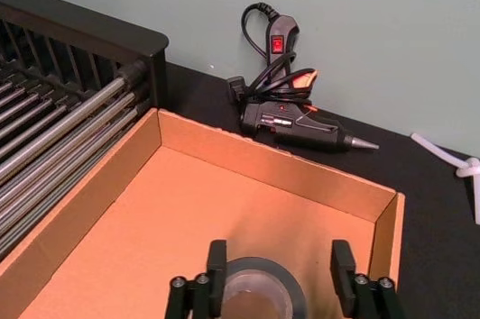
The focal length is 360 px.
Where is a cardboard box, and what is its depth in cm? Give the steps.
Pixel: (81, 287)
Endpoints: (31, 233), (401, 235)
Apparent size = sqrt((401 - 31)**2 + (235 - 233)**2) = 370 px
Real size ~ 21.9 cm
Depth = focal length * real size / apparent size = 360 * 21.9 / 370 = 21.3 cm
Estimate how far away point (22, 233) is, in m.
0.205
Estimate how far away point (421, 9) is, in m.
0.272
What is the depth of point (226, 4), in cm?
33.0
